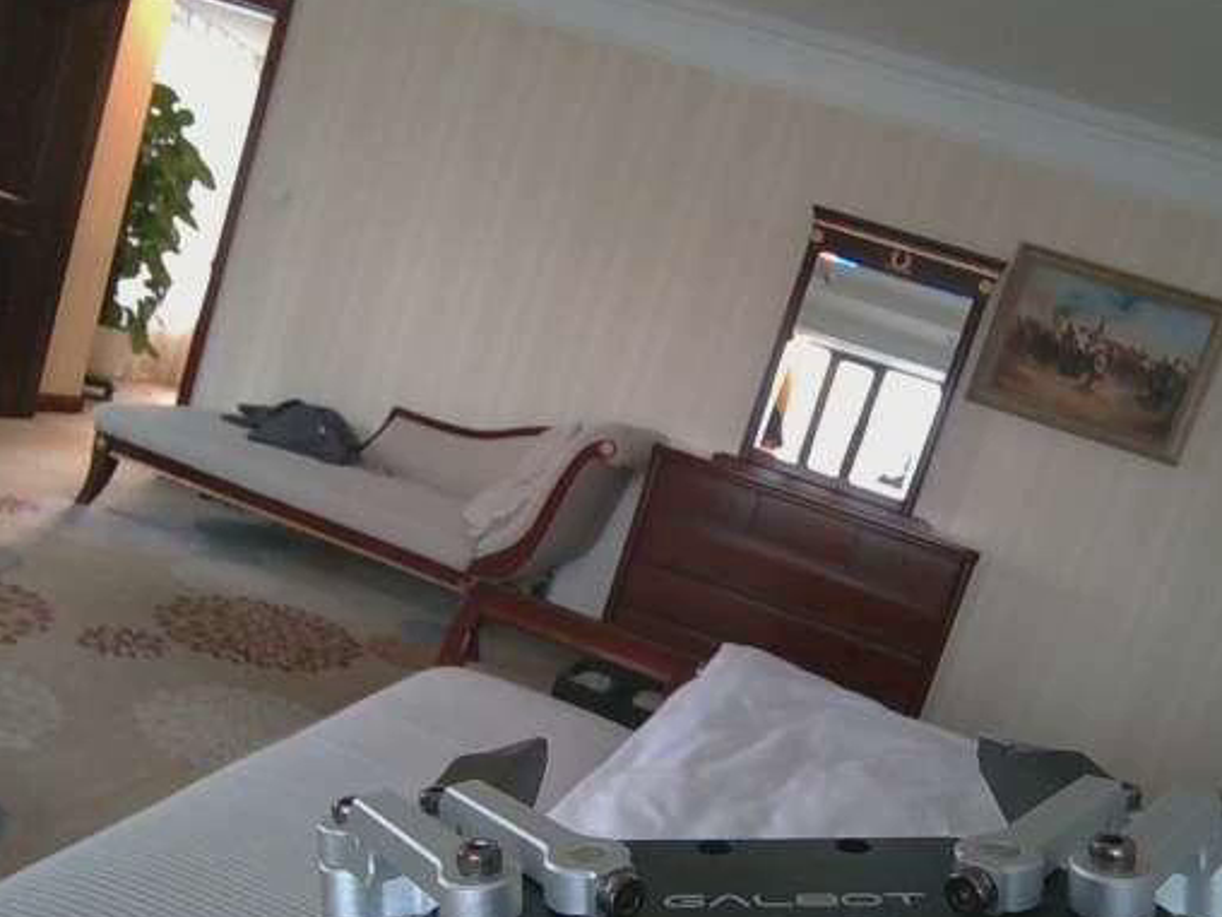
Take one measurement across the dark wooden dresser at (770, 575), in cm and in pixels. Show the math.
True size ≈ 113.1 cm
Edge pixels: (631, 529), (946, 634)
Size in pixels = √((946 − 631)² + (634 − 529)²) = 332 px
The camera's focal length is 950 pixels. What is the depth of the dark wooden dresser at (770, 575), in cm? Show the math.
Depth = focal length × true size / size in pixels = 950 × 113.1 / 332 = 323.6 cm
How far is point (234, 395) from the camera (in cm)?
398.2
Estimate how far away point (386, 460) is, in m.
3.789
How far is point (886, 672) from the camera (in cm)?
322.3
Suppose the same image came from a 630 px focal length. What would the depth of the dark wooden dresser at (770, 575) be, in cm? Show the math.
Depth = focal length × true size / size in pixels = 630 × 113.1 / 332 = 214.6 cm
